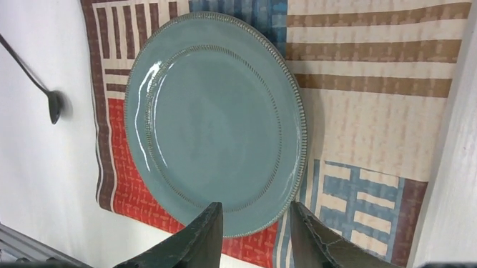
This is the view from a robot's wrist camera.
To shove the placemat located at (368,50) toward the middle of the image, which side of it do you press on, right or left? right
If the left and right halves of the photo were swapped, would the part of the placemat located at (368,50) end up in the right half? no
